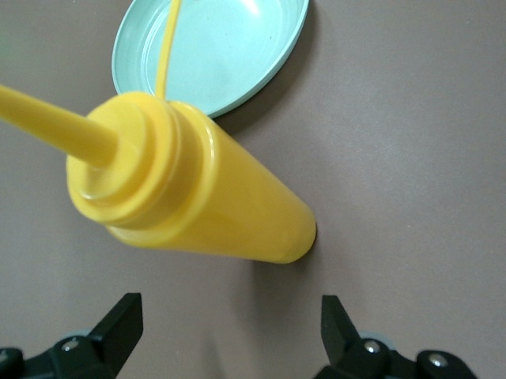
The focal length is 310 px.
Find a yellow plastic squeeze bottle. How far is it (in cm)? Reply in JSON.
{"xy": [156, 174], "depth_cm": 7.5}
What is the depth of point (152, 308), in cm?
23.8
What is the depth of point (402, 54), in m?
0.214
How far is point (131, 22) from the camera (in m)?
0.311
